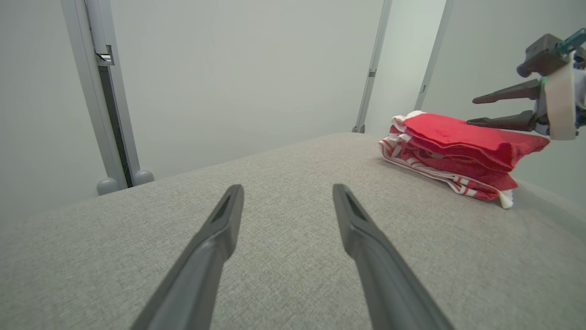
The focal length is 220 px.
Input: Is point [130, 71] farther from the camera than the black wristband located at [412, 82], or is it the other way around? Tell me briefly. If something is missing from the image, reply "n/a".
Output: n/a
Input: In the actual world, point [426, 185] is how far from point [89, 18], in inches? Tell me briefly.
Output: roughly 24.4 inches
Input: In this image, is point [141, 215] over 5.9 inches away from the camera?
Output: yes
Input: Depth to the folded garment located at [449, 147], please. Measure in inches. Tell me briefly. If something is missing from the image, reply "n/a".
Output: Close to 10.8 inches.
